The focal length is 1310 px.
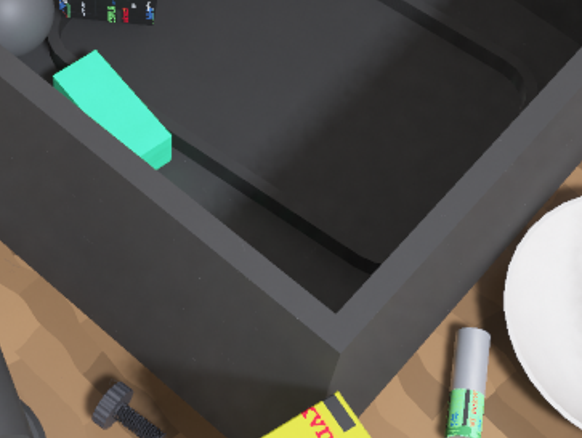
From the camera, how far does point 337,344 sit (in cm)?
58.7

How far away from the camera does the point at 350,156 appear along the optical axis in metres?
0.883

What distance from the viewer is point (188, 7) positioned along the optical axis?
36.52 inches

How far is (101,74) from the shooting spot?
857 millimetres

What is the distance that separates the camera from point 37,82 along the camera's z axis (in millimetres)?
635

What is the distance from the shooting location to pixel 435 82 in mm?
917

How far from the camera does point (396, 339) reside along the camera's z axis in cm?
71.2
